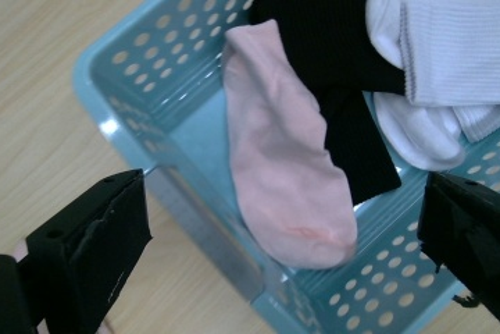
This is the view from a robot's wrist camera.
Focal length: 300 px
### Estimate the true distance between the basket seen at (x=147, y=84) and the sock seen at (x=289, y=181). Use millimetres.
118 mm

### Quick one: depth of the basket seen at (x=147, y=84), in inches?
7.9 in

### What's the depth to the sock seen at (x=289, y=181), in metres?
0.219 m

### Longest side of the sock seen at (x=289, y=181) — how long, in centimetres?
16.4 cm

